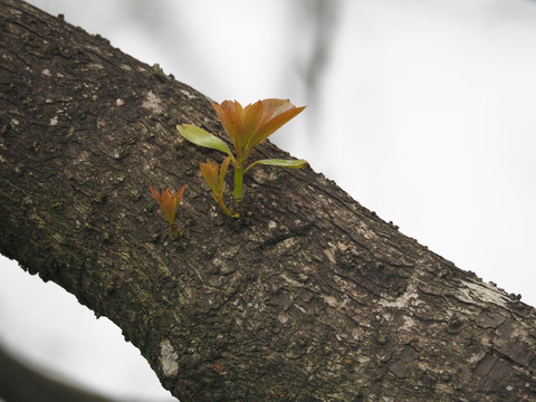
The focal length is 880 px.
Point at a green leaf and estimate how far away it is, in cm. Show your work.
Position in the image: (279, 163)
Endpoints: (246, 168), (306, 162)
Size in pixels = √((306 - 246)² + (168 - 162)²) = 60 px
Actual size ≈ 2.6 cm
Depth = focal length · actual size / size in pixels = 880 · 2.6 / 60 = 38.1 cm
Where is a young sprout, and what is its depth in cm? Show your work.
Position in the image: (245, 134)
Endpoints: (195, 144), (304, 107)
Size in pixels = √((304 - 195)² + (144 - 107)²) = 115 px
Actual size ≈ 4.8 cm
Depth = focal length · actual size / size in pixels = 880 · 4.8 / 115 = 36.7 cm
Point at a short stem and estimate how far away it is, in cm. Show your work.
Position in the image: (238, 183)
Endpoints: (237, 163), (238, 202)
Size in pixels = √((238 - 237)² + (202 - 163)²) = 39 px
Actual size ≈ 1.7 cm
Depth = focal length · actual size / size in pixels = 880 · 1.7 / 39 = 38.4 cm
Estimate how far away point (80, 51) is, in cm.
41.8
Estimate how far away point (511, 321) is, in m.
0.37
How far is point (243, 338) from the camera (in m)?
0.36
